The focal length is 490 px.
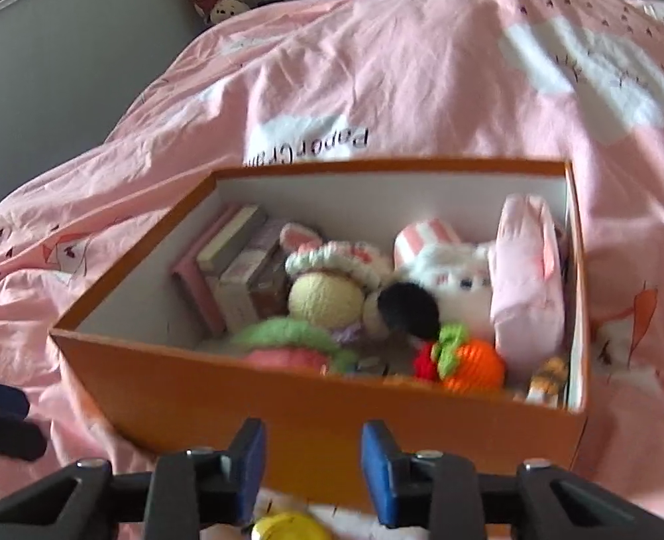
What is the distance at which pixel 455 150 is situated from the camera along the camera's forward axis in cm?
46.0

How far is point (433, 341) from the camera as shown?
0.963 ft

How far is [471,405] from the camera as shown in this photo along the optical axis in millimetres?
173

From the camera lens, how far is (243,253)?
1.298 ft

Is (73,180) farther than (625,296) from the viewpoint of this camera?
Yes

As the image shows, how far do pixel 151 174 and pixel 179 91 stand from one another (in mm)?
341

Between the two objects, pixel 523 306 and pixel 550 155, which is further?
pixel 550 155

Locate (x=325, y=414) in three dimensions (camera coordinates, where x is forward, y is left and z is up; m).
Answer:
(0.209, 0.003, -0.062)

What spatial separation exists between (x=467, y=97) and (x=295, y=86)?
0.215 meters

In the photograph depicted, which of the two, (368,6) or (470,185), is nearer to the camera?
(470,185)

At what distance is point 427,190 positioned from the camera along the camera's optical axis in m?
0.363

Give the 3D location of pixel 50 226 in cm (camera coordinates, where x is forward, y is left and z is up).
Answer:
(55.9, 35.6, 6.2)

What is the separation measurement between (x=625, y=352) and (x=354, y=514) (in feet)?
0.658

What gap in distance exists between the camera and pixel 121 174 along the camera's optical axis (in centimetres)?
58.6

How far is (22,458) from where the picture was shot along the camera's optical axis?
0.551 feet

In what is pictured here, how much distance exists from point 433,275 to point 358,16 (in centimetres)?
45.8

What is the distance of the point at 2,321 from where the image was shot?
0.444m

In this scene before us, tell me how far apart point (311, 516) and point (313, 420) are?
0.338ft

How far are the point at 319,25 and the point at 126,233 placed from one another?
1.256ft

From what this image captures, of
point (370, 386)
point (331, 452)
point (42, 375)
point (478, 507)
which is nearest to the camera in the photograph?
point (478, 507)

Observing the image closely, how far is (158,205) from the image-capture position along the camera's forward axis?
1.819ft

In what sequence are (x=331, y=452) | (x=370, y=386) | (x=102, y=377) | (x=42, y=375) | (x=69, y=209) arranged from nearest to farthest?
(x=370, y=386)
(x=331, y=452)
(x=102, y=377)
(x=42, y=375)
(x=69, y=209)

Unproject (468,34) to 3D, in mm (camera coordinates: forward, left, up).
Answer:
(507, -156, 270)
